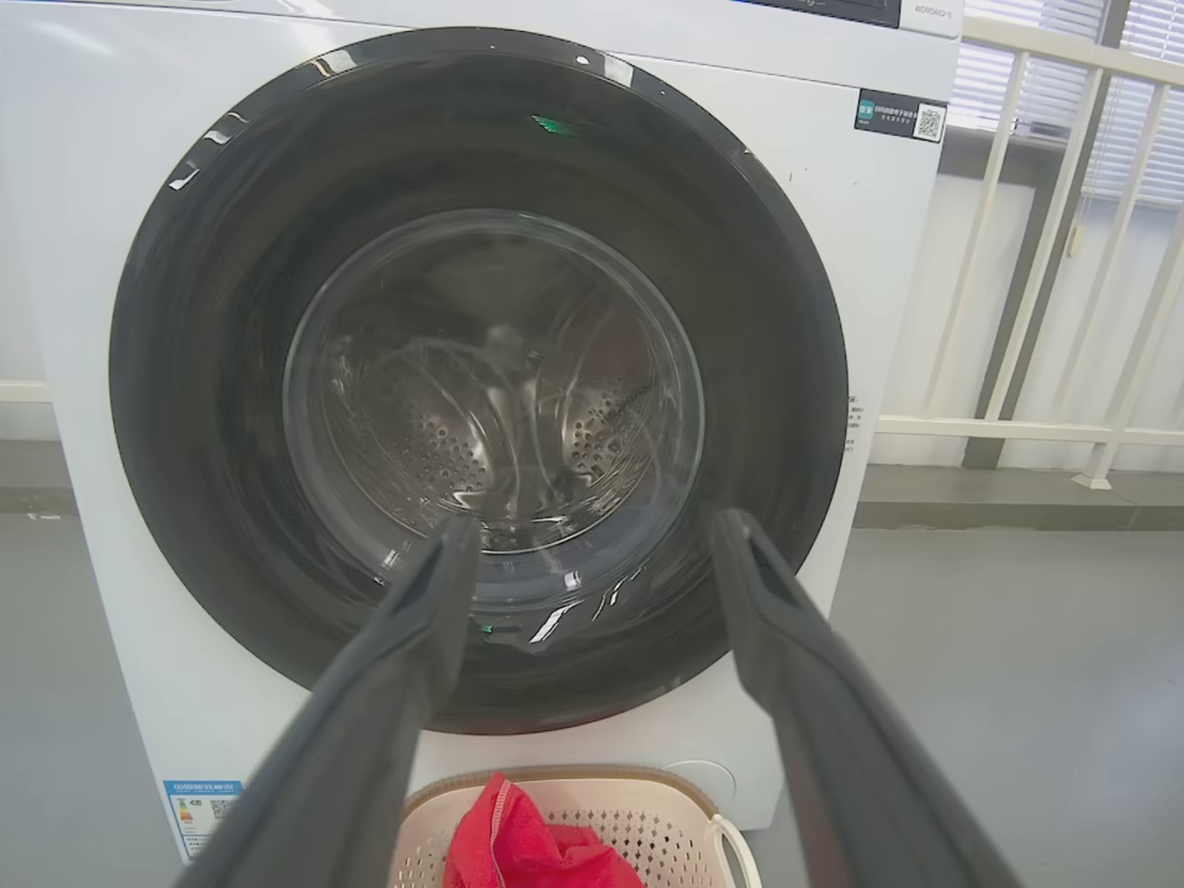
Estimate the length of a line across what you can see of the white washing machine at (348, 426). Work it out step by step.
Physical size ~ 58.8 cm
Endpoints: (59, 426), (872, 426)
Size in pixels = 872 - 59 = 813 px
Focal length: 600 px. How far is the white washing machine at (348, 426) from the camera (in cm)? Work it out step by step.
Distance = focal length * physical size / size in pixels = 600 * 58.8 / 813 = 43.4 cm
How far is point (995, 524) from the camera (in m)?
1.53
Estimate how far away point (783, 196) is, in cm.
37.9
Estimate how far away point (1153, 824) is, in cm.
76.0
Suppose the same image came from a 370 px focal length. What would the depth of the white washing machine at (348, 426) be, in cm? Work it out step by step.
Distance = focal length * physical size / size in pixels = 370 * 58.8 / 813 = 26.8 cm
